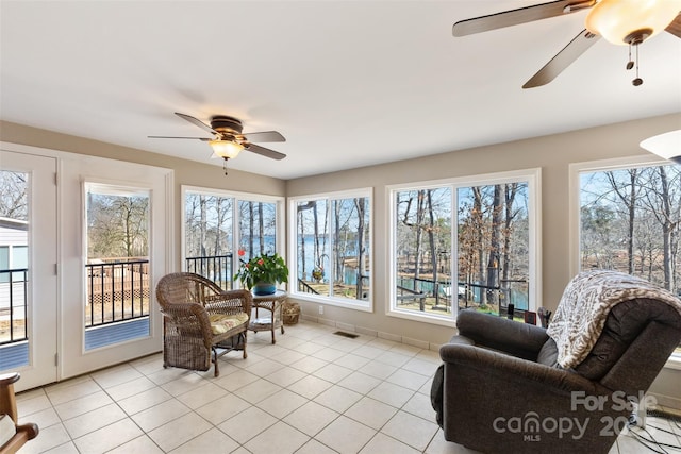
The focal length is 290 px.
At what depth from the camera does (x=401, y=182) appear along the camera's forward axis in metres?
3.77

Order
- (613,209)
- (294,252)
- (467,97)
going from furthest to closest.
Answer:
(294,252) → (613,209) → (467,97)

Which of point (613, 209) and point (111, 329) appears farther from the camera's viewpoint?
point (111, 329)

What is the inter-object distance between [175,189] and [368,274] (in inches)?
109

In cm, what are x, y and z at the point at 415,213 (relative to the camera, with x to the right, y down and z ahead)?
(99, -18, 378)

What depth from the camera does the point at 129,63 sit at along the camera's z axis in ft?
5.25

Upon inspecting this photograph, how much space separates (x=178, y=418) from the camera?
2164 millimetres

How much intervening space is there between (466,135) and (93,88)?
3.01 m

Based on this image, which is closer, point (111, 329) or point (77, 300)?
point (77, 300)

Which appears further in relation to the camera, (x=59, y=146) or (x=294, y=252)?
(x=294, y=252)

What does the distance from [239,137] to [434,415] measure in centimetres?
266

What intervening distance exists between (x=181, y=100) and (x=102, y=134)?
4.58ft

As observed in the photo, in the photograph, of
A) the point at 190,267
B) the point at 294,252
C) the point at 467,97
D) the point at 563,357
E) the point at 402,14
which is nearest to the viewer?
the point at 402,14

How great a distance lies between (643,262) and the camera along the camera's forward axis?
2.49 metres

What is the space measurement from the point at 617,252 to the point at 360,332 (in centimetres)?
295

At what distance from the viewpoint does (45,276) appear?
2.62m

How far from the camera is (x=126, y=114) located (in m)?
2.29

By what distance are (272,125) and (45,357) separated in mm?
2958

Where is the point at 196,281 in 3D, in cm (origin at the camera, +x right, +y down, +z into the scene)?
(-173, 65, 344)

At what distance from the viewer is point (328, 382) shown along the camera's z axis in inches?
107

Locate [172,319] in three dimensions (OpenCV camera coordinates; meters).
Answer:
(-1.67, 0.92, 2.87)

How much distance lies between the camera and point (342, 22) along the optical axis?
51.8 inches

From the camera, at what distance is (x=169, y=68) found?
1.65 meters
